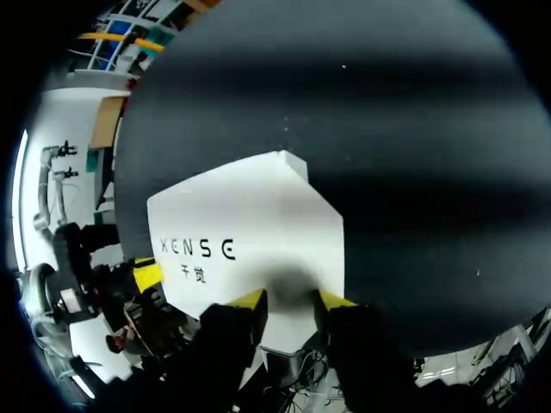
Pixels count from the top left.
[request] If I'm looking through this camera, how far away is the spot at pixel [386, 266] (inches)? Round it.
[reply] 5
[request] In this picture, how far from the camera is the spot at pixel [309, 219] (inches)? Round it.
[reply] 4
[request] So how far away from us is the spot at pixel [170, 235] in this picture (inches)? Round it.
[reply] 6
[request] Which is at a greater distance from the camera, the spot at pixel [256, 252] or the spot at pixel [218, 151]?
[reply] spot at pixel [218, 151]
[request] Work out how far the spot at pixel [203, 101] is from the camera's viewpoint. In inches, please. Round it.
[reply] 7
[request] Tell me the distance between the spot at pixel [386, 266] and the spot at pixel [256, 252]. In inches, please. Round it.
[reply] 4
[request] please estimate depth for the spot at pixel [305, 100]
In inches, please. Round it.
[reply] 5
